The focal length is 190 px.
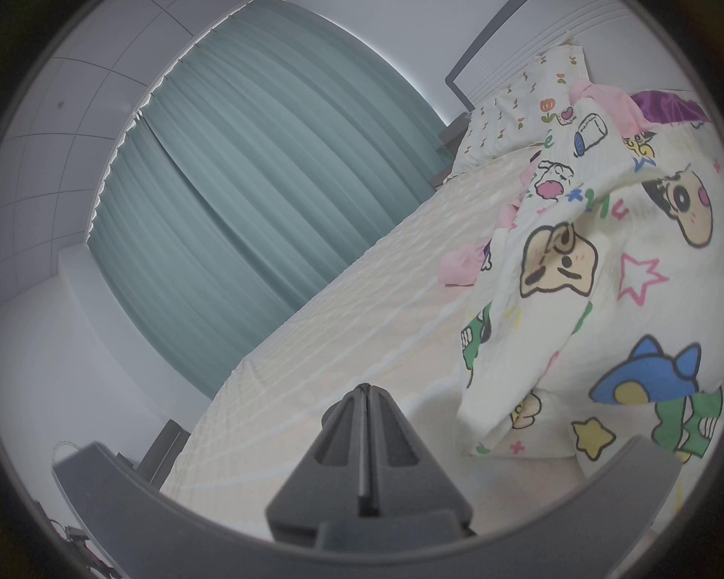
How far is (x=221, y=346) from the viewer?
1.499 meters

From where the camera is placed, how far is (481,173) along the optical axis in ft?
1.698

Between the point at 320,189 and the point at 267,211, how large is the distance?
1.255ft

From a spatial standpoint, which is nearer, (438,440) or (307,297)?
(438,440)

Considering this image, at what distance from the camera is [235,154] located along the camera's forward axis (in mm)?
1010

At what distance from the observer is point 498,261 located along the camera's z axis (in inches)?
4.31

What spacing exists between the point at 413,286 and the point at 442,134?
134.7 cm

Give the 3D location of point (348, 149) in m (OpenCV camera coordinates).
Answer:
(-0.078, -0.887, 1.065)

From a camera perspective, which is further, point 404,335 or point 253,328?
point 253,328

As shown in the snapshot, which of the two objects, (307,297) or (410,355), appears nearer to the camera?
(410,355)

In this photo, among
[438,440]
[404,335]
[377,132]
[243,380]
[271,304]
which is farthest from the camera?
[271,304]

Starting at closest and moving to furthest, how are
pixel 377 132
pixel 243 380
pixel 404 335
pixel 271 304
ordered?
1. pixel 404 335
2. pixel 243 380
3. pixel 377 132
4. pixel 271 304

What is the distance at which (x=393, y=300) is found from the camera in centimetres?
33.2

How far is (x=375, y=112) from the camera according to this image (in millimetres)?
998

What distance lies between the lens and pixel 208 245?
1205 millimetres

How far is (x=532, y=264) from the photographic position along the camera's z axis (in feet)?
0.227

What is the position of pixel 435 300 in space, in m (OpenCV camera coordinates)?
(0.095, 0.014, 0.242)

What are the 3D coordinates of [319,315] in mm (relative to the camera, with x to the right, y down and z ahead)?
(-131, 78, 607)

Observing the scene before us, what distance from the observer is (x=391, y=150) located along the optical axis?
1093 mm

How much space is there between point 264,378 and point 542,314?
0.621m

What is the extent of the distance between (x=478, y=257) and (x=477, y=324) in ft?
0.416

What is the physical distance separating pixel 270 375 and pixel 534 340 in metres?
0.571

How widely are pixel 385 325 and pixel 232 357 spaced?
183.7 cm
